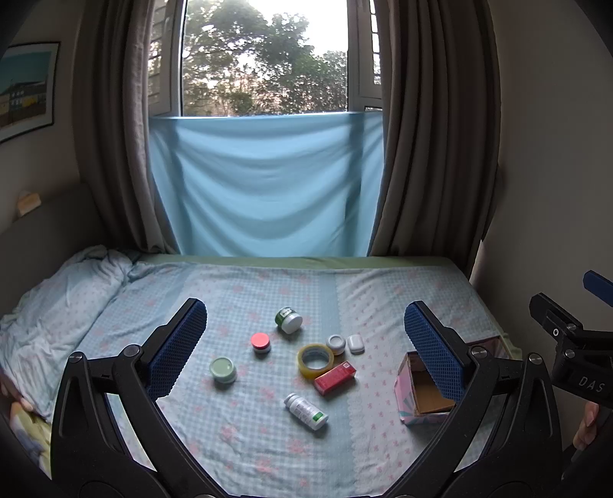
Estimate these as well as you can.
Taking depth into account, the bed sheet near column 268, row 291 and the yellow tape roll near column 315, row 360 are 334 millimeters apart.
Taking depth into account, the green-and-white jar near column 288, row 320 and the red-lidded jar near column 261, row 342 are 104 millimeters apart.
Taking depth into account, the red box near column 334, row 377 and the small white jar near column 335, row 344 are 106 millimeters apart.
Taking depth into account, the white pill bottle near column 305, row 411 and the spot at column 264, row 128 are 1088 millimeters apart.
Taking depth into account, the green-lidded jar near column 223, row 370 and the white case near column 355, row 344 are 376 millimeters apart.
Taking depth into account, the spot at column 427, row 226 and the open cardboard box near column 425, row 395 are 760 millimeters apart.
